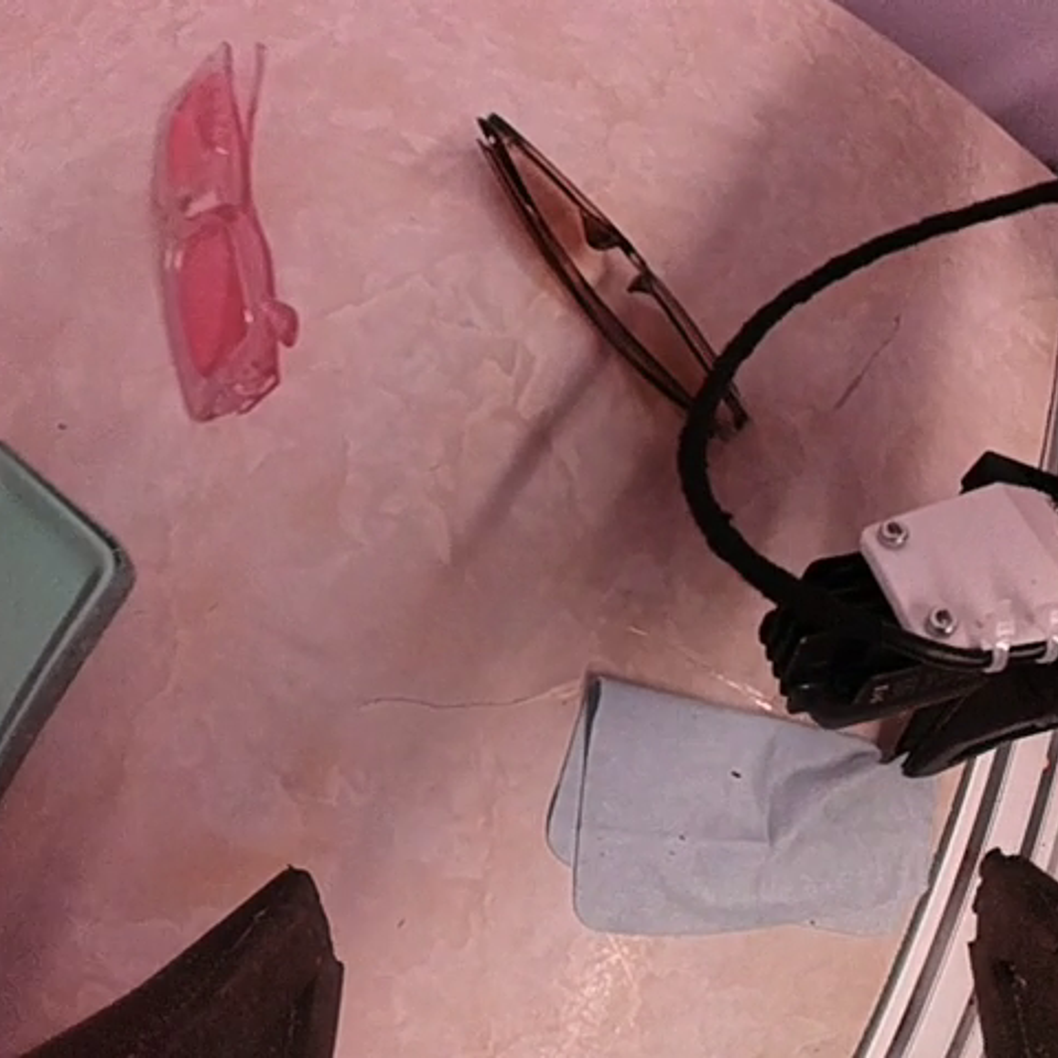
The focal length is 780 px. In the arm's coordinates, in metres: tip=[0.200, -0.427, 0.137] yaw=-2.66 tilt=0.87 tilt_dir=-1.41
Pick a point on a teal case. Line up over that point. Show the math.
Teal case: at (31, 578)
Spot straight below the gripper: (495, 855)
Error right in the image ≈ -0.143 m
Error up in the image ≈ 0.066 m
Image right, in the arm's axes = (cos(yaw), sin(yaw)) = (cos(-2.66), sin(-2.66)) = (-0.886, -0.463)
Image up, in the arm's axes = (-sin(yaw), cos(yaw)) = (0.463, -0.886)
Move = error right · image right + error up · image up = -0.143 · (-0.886, -0.463) + 0.066 · (0.463, -0.886) = (0.157, 0.008) m
Goal = tip + move = (0.200, -0.427) + (0.157, 0.008) = (0.357, -0.419) m
Length of the move = √(0.157² + 0.008²) = 0.157 m
Already lined up (within 0.02 m)? 0.157 ≥ 0.02, so no
